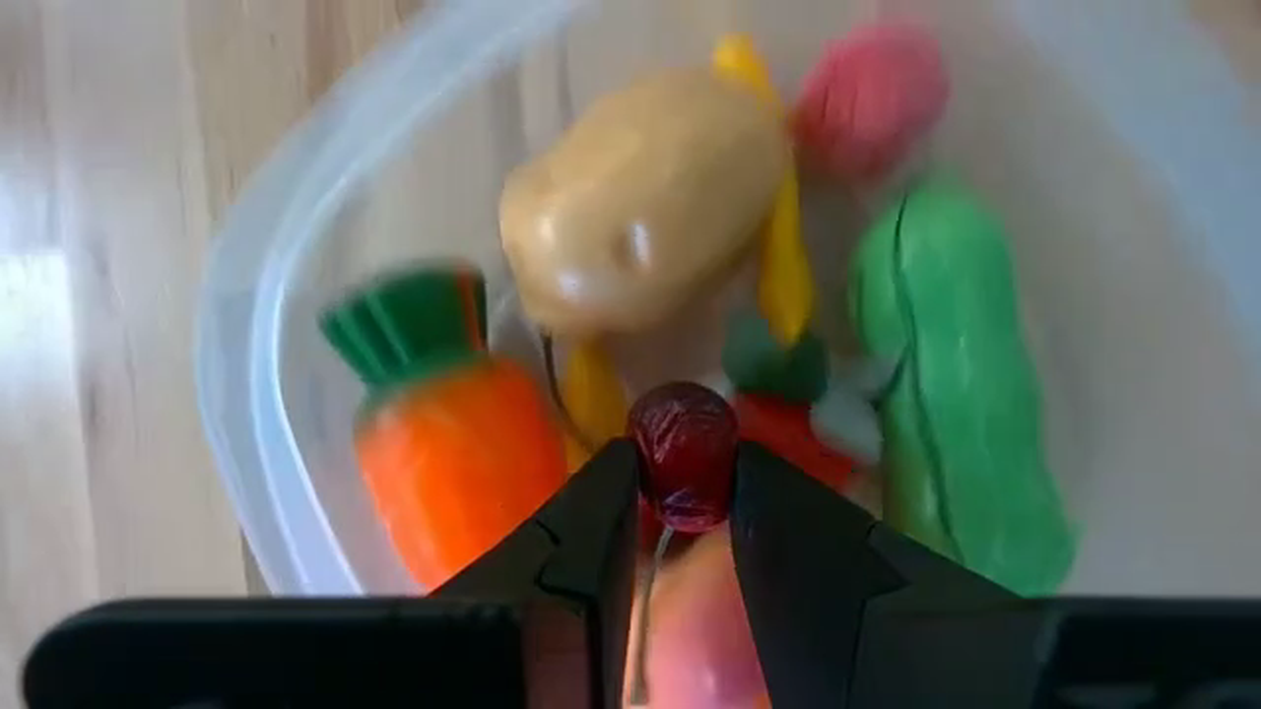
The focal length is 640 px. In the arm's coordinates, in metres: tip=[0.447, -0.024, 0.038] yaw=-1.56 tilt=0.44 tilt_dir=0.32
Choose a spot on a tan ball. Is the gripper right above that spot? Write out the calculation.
Tan ball: pixel (641, 207)
Where the gripper would land: (694, 470)
Gap right in the picture ≈ -0.009 m
Gap up in the picture ≈ 0.047 m
Picture right, in the arm's axes = (cos(yaw), sin(yaw)) = (cos(-1.56), sin(-1.56)) = (0.011, -1.000)
Picture up, in the arm's axes = (-sin(yaw), cos(yaw)) = (1.000, 0.011)
Move = gap right × picture right + gap up × picture up = -0.009 × (0.011, -1.000) + 0.047 × (1.000, 0.011) = (0.047, 0.010) m
Target = tip + move = (0.447, -0.024) + (0.047, 0.010) = (0.494, -0.014) m
Distance to move = √(0.047² + 0.010²) = 0.048 m
Lined up (within 0.02 m)? 0.048 ≥ 0.02, so no
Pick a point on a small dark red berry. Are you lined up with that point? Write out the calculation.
Small dark red berry: pixel (682, 446)
Where the gripper would land: (694, 470)
Gap right in the picture ≈ -0.001 m
Gap up in the picture ≈ 0.005 m
Picture right, in the arm's axes = (cos(yaw), sin(yaw)) = (cos(-1.56), sin(-1.56)) = (0.011, -1.000)
Picture up, in the arm's axes = (-sin(yaw), cos(yaw)) = (1.000, 0.011)
Move = gap right × picture right + gap up × picture up = -0.001 × (0.011, -1.000) + 0.005 × (1.000, 0.011) = (0.005, 0.001) m
Target = tip + move = (0.447, -0.024) + (0.005, 0.001) = (0.452, -0.023) m
Distance to move = √(0.005² + 0.001²) = 0.005 m
Lined up (within 0.02 m)? 0.005 < 0.02, so yes
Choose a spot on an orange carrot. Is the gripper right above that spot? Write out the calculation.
Orange carrot: pixel (450, 444)
Where the gripper would land: (694, 470)
Gap right in the picture ≈ -0.048 m
Gap up in the picture ≈ 0.004 m
Picture right, in the arm's axes = (cos(yaw), sin(yaw)) = (cos(-1.56), sin(-1.56)) = (0.011, -1.000)
Picture up, in the arm's axes = (-sin(yaw), cos(yaw)) = (1.000, 0.011)
Move = gap right × picture right + gap up × picture up = -0.048 × (0.011, -1.000) + 0.004 × (1.000, 0.011) = (0.003, 0.048) m
Target = tip + move = (0.447, -0.024) + (0.003, 0.048) = (0.450, 0.024) m
Distance to move = √(0.003² + 0.048²) = 0.048 m
Lined up (within 0.02 m)? 0.048 ≥ 0.02, so no
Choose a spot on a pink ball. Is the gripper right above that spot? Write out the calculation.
Pink ball: pixel (867, 89)
Where the gripper would land: (694, 470)
Gap right in the picture ≈ 0.035 m
Gap up in the picture ≈ 0.075 m
Picture right, in the arm's axes = (cos(yaw), sin(yaw)) = (cos(-1.56), sin(-1.56)) = (0.011, -1.000)
Picture up, in the arm's axes = (-sin(yaw), cos(yaw)) = (1.000, 0.011)
Move = gap right × picture right + gap up × picture up = 0.035 × (0.011, -1.000) + 0.075 × (1.000, 0.011) = (0.075, -0.034) m
Target = tip + move = (0.447, -0.024) + (0.075, -0.034) = (0.522, -0.058) m
Distance to move = √(0.075² + (-0.034)²) = 0.082 m
Lined up (within 0.02 m)? 0.082 ≥ 0.02, so no
